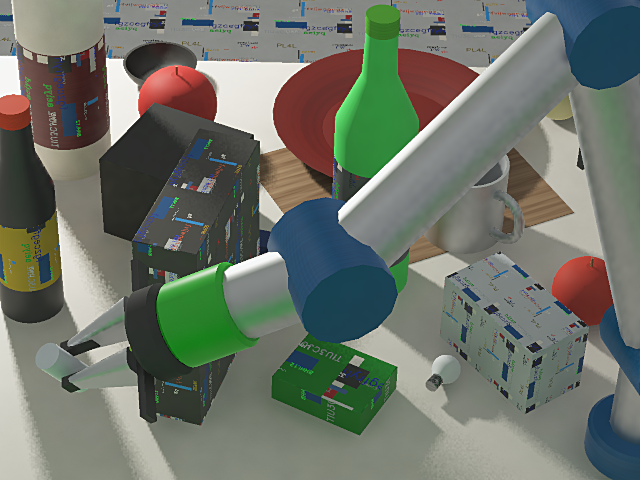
Question: Tell me which of the bulb located at x=443, y=372 and the cylinder located at x=58, y=362 is more distant from the lens.
Answer: the bulb

Question: Which of the bowl located at x=156, y=59 and the box located at x=513, y=331 is at the greater distance from the camera?
Answer: the bowl

Question: Find the depth of point x=305, y=134. Answer in cm.
Answer: 192 centimetres

Question: What's the distance to point x=152, y=392 from the camera position, in cm?
Answer: 126 centimetres

Question: Need to know if point x=590, y=360 is further from the camera than point x=330, y=87. (Y/N)
Answer: N

Question: depth from camera for point x=93, y=379
Answer in cm.
Answer: 128 centimetres

